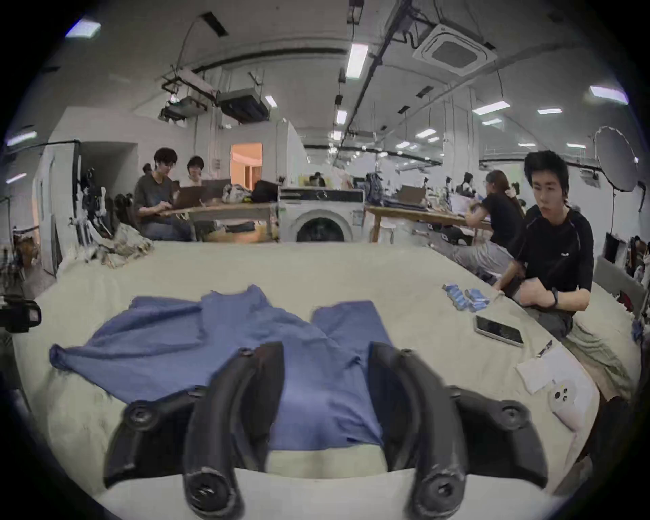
[request] hey which is further back, the surface at [324, 108] or the surface at [254, 309]
[reply] The surface at [324, 108]
[request] The surface at [214, 132] is how far from the camera?
[reply] 4.45 m
[request] Measure the straight-line distance from the surface at [254, 309] to the surface at [324, 108].
[reply] 8.20 m
[request] How far away does the surface at [343, 409] sit from the point where this was shot?
[reply] 0.21 m
[request] For this image, determine the depth of the surface at [432, 237].
[reply] 3.76 m
[request] Tell me how far into the scene the surface at [233, 141] sits, measured from the camera.
[reply] 4.96 m
[request] So how far is the surface at [233, 141] from the surface at [343, 409]?
[reply] 6.88 m
[request] How far back from the lens is the surface at [470, 187]?
[reply] 2.95 m
